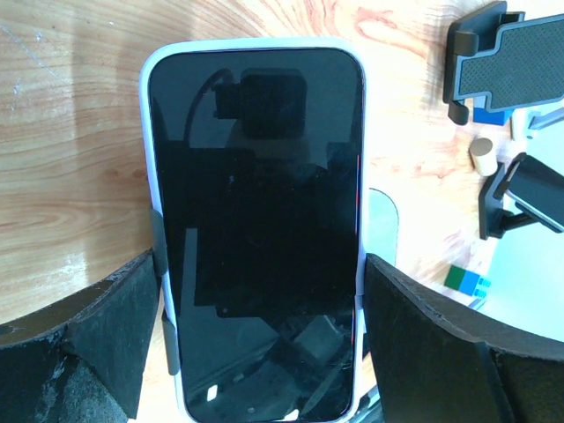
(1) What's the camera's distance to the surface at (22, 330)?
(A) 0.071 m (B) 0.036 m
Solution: (A) 0.071 m
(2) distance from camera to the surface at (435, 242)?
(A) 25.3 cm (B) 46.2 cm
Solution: (B) 46.2 cm
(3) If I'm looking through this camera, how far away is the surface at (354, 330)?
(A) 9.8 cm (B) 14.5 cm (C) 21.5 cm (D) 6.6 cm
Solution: (B) 14.5 cm
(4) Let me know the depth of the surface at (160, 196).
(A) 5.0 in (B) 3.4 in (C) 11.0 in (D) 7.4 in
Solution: (A) 5.0 in
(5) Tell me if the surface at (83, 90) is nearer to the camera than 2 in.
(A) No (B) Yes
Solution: (A) No
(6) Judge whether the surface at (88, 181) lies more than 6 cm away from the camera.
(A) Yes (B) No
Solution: (A) Yes
